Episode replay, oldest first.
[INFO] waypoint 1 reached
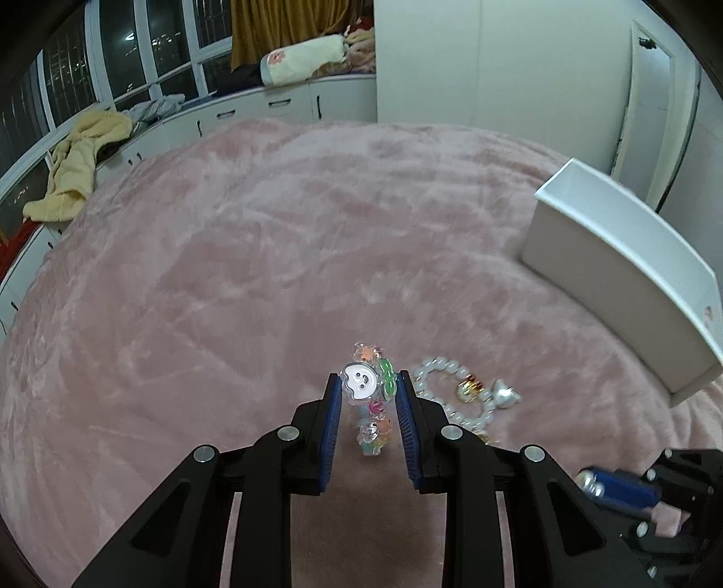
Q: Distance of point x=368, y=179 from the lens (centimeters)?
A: 37.3
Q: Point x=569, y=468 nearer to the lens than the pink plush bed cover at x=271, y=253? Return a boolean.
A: True
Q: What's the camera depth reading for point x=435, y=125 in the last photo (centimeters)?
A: 52.5
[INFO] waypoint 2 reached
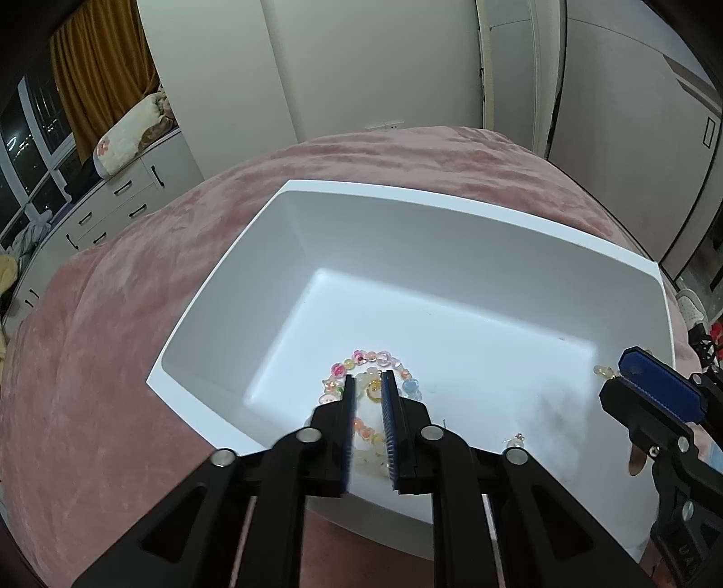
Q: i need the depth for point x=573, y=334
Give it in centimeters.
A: 18.4
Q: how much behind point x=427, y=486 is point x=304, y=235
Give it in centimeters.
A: 16.8
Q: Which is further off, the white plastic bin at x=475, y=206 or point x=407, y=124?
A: point x=407, y=124
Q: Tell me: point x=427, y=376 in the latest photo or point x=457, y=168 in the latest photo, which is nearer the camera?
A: point x=427, y=376 in the latest photo
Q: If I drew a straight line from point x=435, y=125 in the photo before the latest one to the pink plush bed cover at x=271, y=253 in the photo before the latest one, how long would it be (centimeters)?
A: 51.7
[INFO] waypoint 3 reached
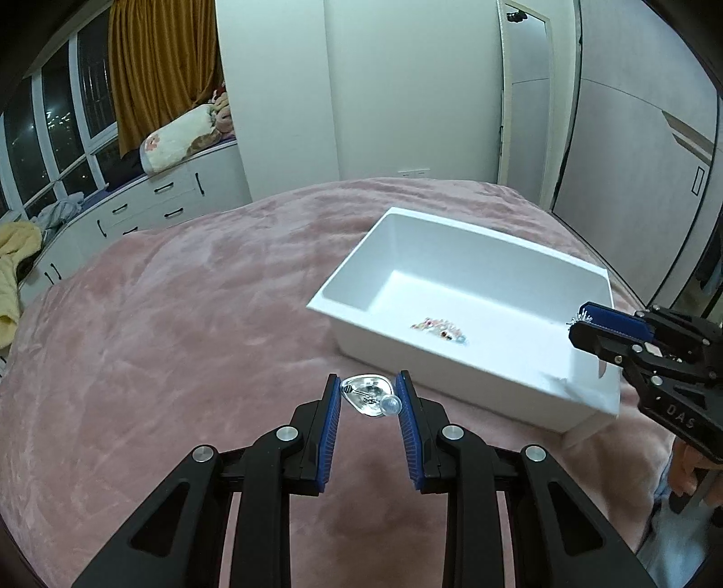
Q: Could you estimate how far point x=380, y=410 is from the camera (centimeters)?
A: 11.3
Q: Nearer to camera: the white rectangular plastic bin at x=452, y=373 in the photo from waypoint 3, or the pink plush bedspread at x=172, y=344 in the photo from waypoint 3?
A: white rectangular plastic bin
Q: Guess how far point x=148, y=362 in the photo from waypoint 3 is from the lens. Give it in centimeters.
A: 29.8
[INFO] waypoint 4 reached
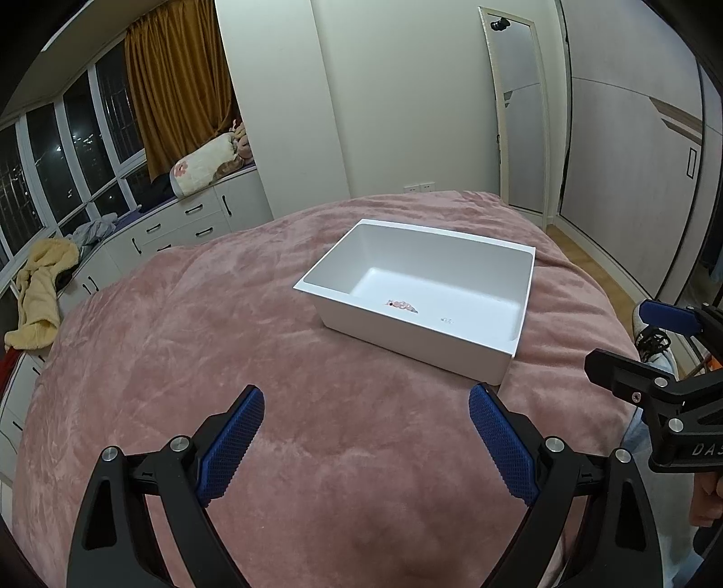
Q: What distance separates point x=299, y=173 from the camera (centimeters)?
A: 110.8
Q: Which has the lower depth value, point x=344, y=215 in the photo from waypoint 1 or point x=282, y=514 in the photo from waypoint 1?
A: point x=282, y=514 in the photo from waypoint 1
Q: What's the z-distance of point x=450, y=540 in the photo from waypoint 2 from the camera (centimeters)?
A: 4.2
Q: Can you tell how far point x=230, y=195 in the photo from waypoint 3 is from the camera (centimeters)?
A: 127.3
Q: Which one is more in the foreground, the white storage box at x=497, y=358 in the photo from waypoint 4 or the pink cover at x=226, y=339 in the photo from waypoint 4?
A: white storage box
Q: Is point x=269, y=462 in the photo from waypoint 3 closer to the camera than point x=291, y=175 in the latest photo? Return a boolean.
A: True
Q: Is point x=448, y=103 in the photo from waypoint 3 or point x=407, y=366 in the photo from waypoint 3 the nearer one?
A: point x=407, y=366 in the photo from waypoint 3
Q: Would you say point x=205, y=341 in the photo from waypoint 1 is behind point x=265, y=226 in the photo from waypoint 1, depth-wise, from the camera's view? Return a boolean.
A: False
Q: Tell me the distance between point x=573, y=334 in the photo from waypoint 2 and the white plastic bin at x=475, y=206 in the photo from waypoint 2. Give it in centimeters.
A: 14.0
